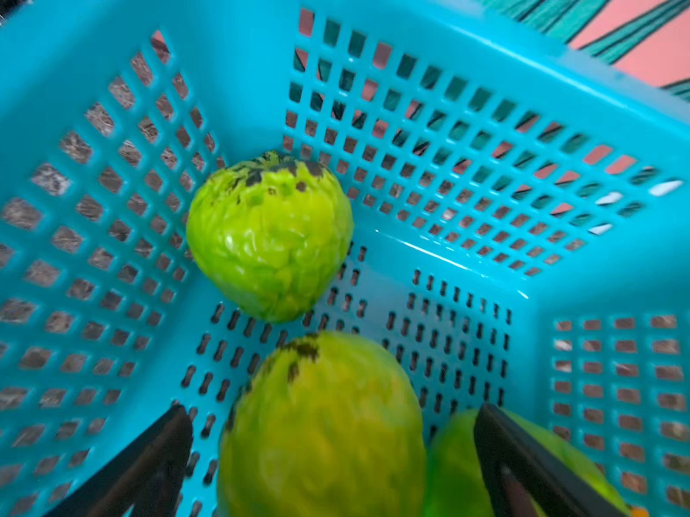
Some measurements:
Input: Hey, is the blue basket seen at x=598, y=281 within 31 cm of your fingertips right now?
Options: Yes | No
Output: Yes
